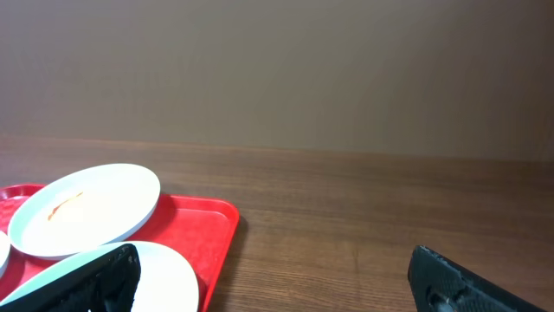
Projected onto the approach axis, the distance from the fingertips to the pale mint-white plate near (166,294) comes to twelve centimetres.
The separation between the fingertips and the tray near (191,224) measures thirty-one centimetres.
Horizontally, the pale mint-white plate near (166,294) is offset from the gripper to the left.
